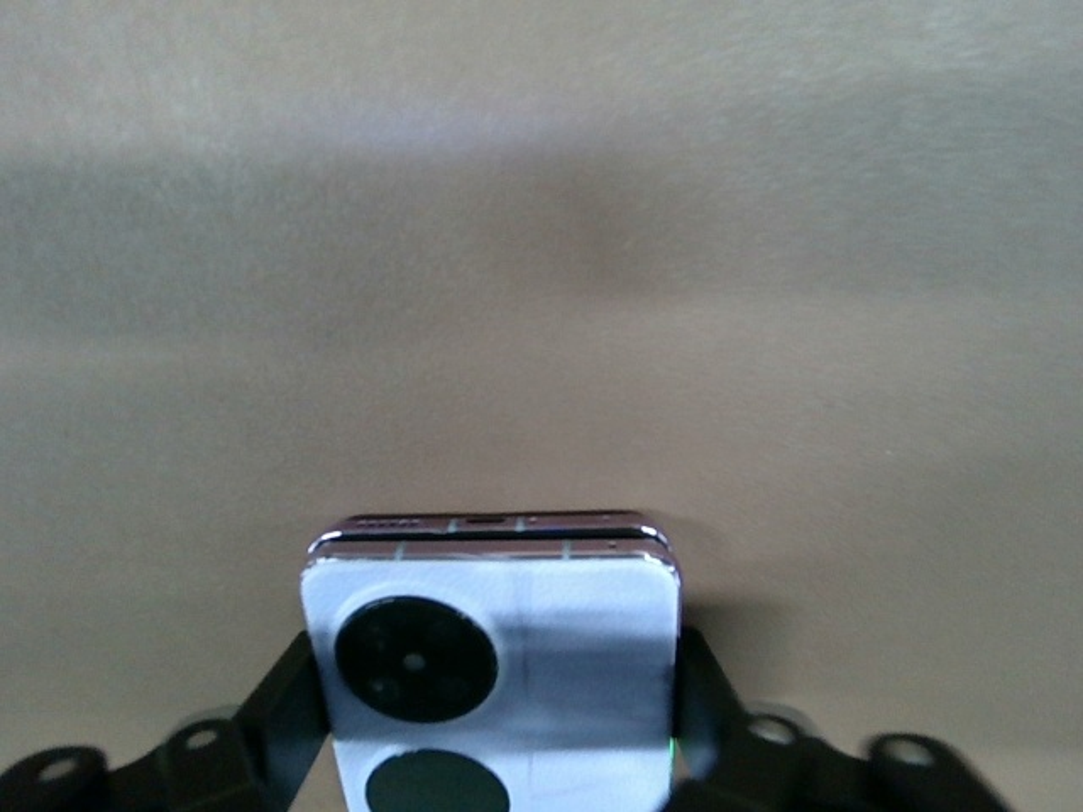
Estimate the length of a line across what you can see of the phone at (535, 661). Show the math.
True size ≈ 7.3 cm
Edge pixels: (317, 661), (674, 661)
Size in pixels = 674 − 317 = 357 px
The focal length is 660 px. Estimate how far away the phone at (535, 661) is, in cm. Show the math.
Depth = focal length × true size / size in pixels = 660 × 7.3 / 357 = 13.5 cm
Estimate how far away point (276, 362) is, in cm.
12.7
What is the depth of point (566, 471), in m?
0.13
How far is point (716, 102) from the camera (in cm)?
10.7
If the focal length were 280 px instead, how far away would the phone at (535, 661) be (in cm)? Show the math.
Depth = focal length × true size / size in pixels = 280 × 7.3 / 357 = 5.7 cm
